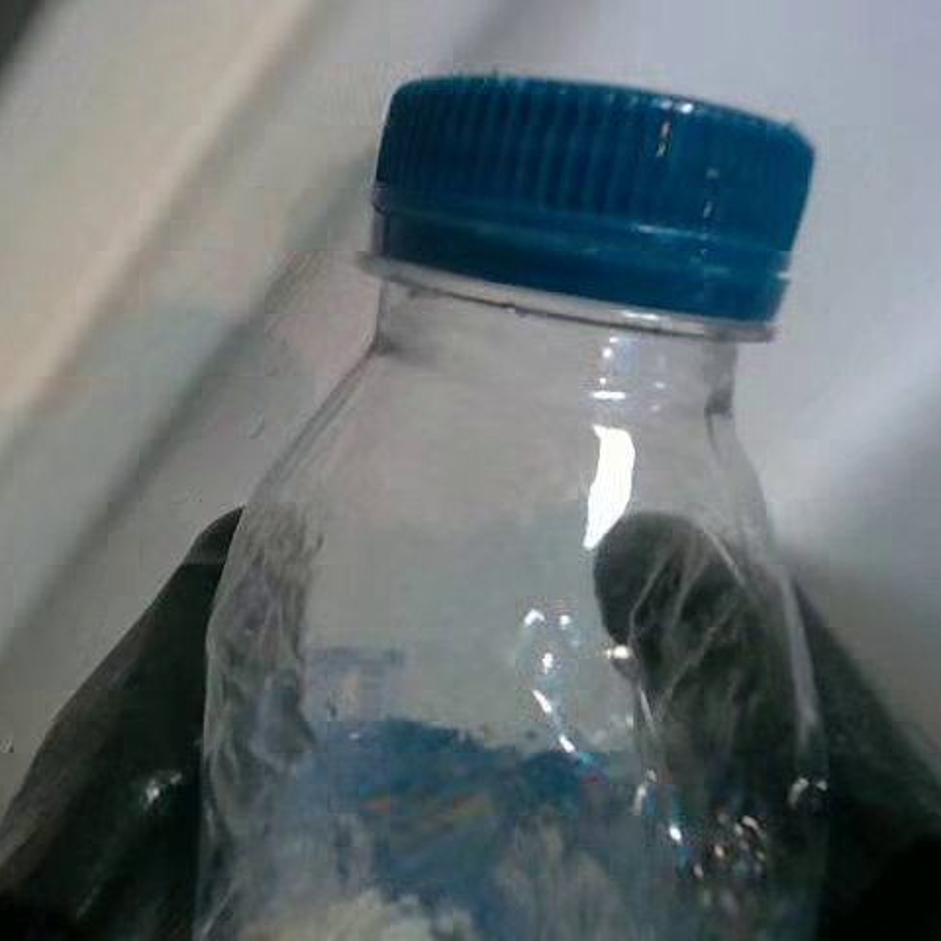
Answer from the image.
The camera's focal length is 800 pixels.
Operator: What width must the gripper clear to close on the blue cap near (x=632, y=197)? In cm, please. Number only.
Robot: 1.5
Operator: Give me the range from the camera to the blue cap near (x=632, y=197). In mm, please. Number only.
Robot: 58
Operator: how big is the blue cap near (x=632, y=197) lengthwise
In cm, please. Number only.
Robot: 3.4
